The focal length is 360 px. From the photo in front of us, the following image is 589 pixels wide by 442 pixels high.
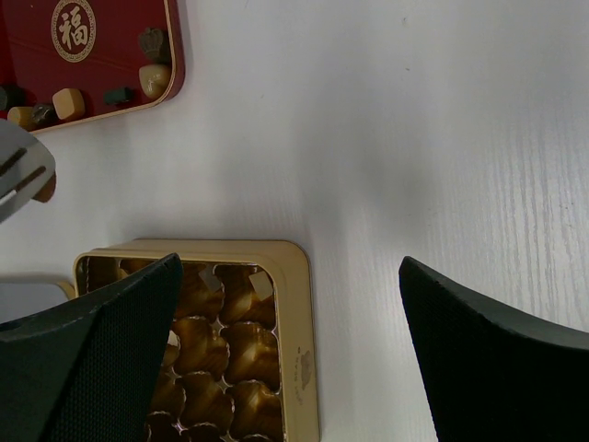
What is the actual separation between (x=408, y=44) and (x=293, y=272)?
161mm

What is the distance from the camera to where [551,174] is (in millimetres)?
204

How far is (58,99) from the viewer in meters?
0.32

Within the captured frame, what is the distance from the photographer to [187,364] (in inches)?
10.67

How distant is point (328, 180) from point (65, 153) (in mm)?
263

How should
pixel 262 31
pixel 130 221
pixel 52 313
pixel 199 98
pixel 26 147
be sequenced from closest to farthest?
pixel 52 313 < pixel 26 147 < pixel 262 31 < pixel 199 98 < pixel 130 221

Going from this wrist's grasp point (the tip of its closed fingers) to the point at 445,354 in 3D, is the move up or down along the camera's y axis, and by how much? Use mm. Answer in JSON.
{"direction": "down", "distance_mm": 21}

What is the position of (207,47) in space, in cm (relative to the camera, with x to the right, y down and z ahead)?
(-6.7, -13.1, 27.1)

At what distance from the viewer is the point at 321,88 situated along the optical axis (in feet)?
0.80

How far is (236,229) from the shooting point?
287 millimetres

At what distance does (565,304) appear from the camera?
0.21m

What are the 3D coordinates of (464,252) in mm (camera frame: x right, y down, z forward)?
(107, 20, 228)

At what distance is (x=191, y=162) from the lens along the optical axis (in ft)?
0.96

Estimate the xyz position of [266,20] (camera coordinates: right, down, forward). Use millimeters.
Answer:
(-21, -140, 251)

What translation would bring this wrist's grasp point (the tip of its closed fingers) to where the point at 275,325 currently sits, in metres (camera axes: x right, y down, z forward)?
(-0.010, 0.049, 0.080)

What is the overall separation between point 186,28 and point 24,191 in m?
0.17

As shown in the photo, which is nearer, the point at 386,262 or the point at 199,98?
the point at 386,262

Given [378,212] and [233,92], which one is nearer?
[378,212]

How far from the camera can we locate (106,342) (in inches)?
3.57

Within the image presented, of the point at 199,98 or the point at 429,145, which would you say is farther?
the point at 199,98

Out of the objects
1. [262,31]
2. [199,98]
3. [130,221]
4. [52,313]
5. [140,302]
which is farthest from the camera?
[130,221]

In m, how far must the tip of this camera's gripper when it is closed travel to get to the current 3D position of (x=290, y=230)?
0.12

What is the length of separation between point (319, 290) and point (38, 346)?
0.21 meters

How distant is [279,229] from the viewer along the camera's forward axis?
0.27 meters

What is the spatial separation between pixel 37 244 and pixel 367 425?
0.37m

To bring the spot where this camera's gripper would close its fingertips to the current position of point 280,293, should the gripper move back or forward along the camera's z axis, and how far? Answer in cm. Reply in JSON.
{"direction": "forward", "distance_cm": 7.1}

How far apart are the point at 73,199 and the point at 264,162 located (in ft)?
0.69
